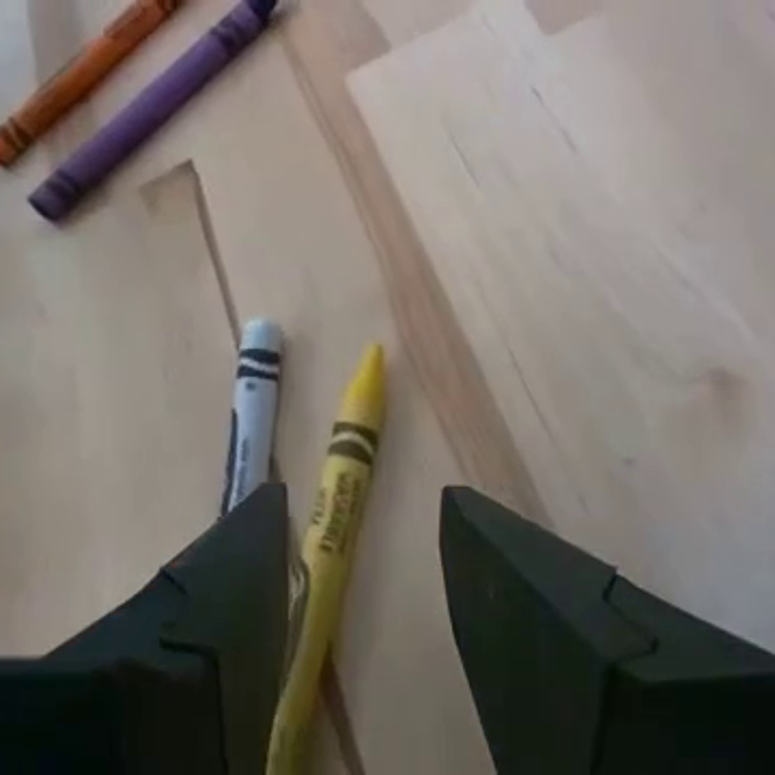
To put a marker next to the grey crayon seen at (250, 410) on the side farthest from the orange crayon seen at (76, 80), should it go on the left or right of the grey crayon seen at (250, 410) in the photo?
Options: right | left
right
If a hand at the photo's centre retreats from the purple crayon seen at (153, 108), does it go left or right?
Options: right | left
right
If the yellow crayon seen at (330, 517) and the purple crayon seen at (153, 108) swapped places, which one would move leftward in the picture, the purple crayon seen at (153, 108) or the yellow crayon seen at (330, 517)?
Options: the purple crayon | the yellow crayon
the yellow crayon
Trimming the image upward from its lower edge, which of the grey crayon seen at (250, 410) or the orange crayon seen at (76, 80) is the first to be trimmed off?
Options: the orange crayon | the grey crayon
the grey crayon
